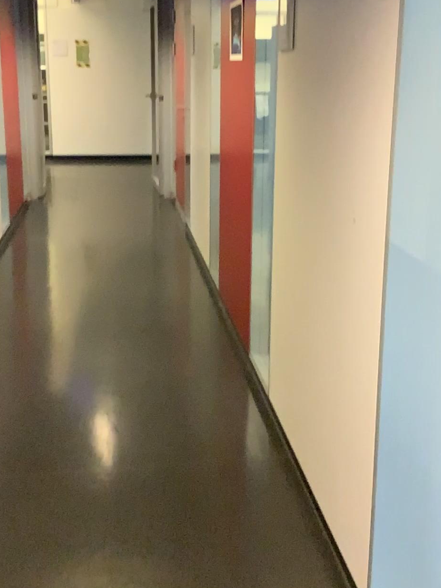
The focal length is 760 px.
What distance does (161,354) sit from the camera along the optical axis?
3829mm

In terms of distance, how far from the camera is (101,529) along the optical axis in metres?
2.45

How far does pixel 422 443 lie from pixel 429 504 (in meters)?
0.12

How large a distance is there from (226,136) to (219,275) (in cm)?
77

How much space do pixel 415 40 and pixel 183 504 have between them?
167cm

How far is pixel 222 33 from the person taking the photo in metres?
3.72

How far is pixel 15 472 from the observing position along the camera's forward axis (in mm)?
2749

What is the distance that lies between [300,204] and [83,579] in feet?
4.40

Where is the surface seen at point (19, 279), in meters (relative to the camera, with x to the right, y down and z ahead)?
(-1.29, -0.09, 4.92)

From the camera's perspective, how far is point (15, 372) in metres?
3.56

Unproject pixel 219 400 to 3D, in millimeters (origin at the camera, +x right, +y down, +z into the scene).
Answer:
(-6, 455, 3322)

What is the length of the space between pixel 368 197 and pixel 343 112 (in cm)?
27

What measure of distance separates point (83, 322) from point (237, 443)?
1.57 meters

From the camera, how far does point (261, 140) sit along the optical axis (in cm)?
352

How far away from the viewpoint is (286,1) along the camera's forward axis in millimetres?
2605

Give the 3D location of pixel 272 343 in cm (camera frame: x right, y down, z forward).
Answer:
(22, 20, 318)

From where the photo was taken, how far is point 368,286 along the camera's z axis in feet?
6.42

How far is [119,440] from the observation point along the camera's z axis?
2983 millimetres
